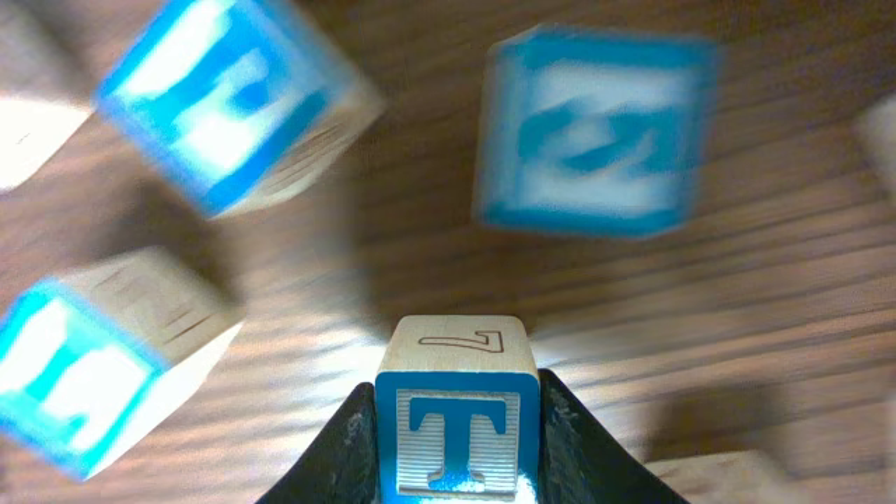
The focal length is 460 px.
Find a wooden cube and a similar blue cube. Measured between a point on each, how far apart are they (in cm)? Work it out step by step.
Wooden cube: at (241, 100), depth ≈ 7.3 cm
Similar blue cube: at (602, 97), depth ≈ 7.1 cm
Offset in the image plane ≈ 5.8 cm
Depth offset = 7.3 − 7.1 = 0.2 cm
Distance = √(offset in the image plane² + depth offset²) = √(5.8² + 0.2²) = 5.8 cm
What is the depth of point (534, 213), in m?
0.075
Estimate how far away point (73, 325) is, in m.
0.084
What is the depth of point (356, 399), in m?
0.084
